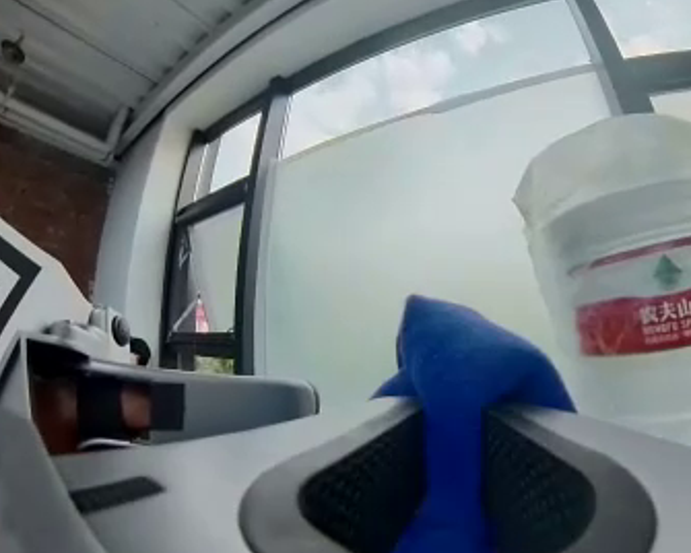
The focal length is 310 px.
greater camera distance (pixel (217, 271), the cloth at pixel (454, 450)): Pixel (217, 271).
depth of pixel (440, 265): 40.9 in.
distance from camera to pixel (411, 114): 47.3 in.
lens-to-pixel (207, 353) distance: 69.5 in.
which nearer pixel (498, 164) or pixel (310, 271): Pixel (498, 164).
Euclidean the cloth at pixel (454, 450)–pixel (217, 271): 79.5 in.
